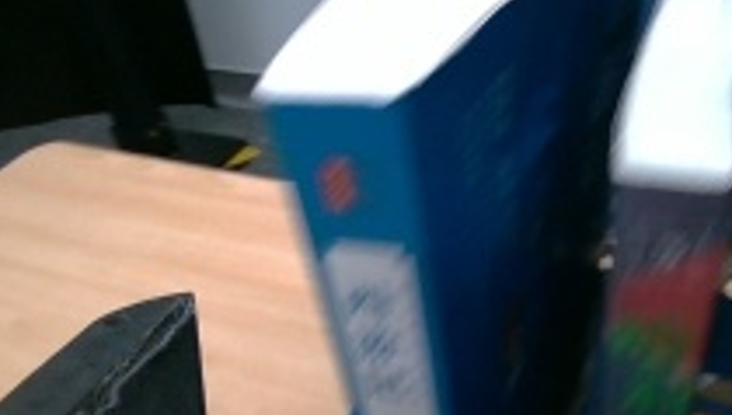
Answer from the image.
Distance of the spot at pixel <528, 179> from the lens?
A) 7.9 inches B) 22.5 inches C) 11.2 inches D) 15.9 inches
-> A
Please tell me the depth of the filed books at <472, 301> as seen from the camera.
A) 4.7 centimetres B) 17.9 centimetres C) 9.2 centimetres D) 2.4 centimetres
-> B
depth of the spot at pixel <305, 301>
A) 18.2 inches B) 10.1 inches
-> A
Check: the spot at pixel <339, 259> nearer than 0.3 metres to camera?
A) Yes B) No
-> A
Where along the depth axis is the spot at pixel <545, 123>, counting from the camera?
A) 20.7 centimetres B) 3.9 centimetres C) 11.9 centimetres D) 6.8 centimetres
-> A
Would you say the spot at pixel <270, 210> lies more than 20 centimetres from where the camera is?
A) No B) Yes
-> B
